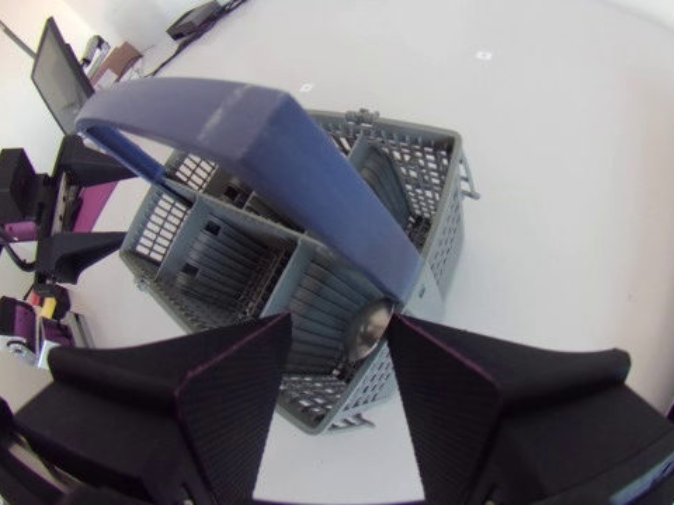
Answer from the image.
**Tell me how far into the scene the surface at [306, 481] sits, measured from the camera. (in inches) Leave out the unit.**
8.3

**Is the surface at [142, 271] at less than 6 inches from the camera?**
no

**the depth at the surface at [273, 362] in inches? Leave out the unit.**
4.2

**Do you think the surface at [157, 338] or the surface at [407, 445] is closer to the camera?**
surface at [407, 445]

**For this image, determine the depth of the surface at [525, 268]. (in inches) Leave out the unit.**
8.2

